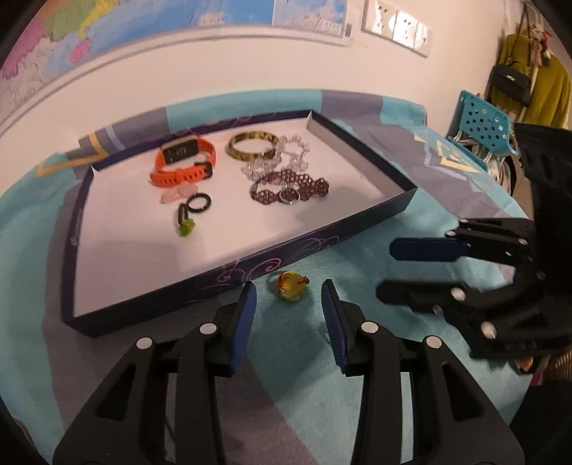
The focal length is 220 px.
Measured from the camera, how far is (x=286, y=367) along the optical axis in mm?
107

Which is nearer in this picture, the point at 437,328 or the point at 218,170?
the point at 437,328

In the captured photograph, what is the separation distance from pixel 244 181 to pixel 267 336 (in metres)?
0.14

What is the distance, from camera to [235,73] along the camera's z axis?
0.26 meters

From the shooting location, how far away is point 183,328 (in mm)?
113

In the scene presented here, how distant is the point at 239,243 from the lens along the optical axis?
157 mm

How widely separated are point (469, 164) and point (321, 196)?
15.14 inches

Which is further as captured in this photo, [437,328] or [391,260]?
[391,260]

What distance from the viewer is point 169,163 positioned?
0.681 feet

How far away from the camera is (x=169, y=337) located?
0.11 meters

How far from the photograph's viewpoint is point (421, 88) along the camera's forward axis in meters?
0.43

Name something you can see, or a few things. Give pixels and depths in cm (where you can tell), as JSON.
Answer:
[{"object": "orange watch", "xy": [186, 162]}, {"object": "yellow glass ring", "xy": [290, 284]}, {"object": "teal blanket", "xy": [410, 221], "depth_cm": 19.2}, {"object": "dark blue tray", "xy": [315, 247], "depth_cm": 14.9}]

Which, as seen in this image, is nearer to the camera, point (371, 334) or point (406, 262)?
point (371, 334)

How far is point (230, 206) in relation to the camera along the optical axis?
179mm

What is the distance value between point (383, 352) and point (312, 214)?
0.14m

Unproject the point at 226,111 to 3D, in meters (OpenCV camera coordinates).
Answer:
(-0.089, -0.172, 0.276)

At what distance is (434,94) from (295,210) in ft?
2.15

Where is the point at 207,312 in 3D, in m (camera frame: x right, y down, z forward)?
(-0.050, 0.051, 0.123)
